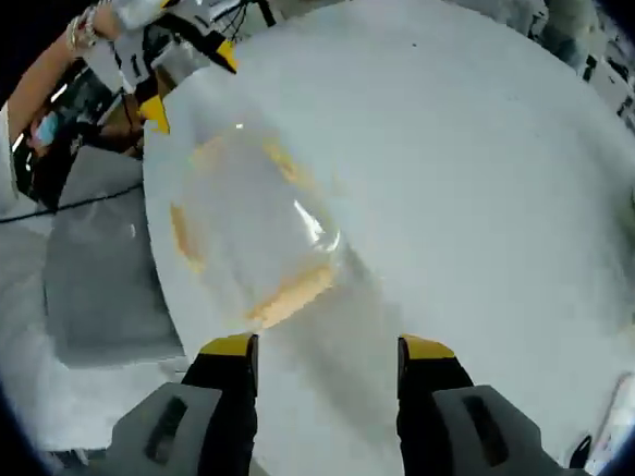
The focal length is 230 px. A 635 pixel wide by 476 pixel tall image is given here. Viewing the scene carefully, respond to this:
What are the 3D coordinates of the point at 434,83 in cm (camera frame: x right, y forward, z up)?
(17.2, 25.4, 23.1)

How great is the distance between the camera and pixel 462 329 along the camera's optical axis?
0.526 feet

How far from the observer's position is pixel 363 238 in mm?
211

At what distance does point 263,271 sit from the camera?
0.741 feet

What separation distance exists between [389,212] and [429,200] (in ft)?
0.142

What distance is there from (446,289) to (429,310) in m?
0.024

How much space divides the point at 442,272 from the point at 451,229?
43 mm

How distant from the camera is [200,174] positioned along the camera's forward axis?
0.299m

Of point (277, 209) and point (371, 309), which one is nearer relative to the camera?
point (371, 309)

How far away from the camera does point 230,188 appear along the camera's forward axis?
272 mm

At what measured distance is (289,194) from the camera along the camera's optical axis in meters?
0.246

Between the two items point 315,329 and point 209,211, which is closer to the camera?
point 315,329

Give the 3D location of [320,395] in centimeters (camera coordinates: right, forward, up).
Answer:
(0.2, 17.4, -14.3)

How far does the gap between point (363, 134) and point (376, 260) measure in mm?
150

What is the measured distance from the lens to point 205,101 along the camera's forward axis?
37.9cm

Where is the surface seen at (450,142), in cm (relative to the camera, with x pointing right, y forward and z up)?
(15.3, 21.8, 11.1)

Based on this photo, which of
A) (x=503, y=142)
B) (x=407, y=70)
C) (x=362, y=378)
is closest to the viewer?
(x=362, y=378)

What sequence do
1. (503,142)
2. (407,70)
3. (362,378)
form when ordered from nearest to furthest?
(362,378) → (503,142) → (407,70)

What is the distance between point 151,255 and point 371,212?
352mm

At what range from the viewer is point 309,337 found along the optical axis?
0.195m

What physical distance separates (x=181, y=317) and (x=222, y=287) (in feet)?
0.261

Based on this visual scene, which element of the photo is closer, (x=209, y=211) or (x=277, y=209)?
(x=277, y=209)

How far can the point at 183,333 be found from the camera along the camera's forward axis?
9.07 inches
